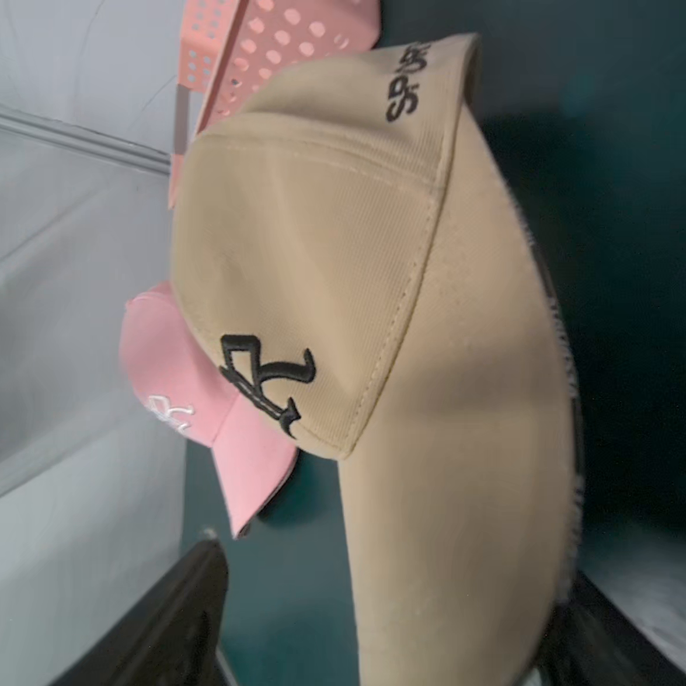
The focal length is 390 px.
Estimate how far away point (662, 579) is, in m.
0.105
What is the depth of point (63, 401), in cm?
66.3
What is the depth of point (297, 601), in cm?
27.5
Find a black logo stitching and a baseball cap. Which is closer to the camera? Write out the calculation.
Black logo stitching: pixel (400, 91), depth: about 12.6 cm
Baseball cap: pixel (178, 383), depth: about 32.1 cm
Depths: 12.6 < 32.1
Closer to the camera: black logo stitching
